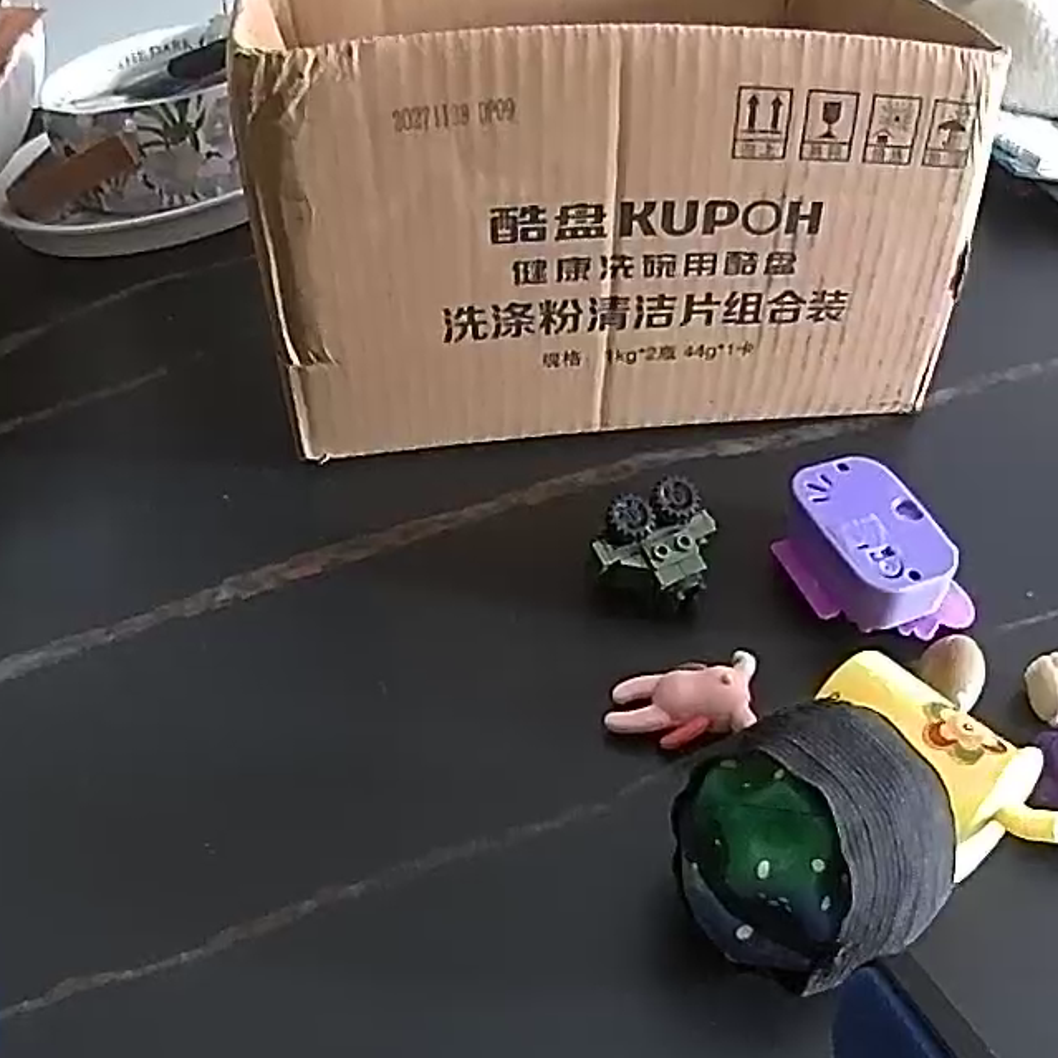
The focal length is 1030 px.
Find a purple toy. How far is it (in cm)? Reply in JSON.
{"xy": [871, 545], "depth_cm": 27.5}
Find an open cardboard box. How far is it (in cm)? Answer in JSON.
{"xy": [620, 209], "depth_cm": 27.6}
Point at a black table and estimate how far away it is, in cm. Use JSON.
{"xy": [106, 840], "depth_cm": 26.9}
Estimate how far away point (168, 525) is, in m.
0.344
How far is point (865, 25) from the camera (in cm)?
30.1
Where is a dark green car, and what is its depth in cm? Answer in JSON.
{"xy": [653, 553], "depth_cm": 28.8}
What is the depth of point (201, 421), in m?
0.379
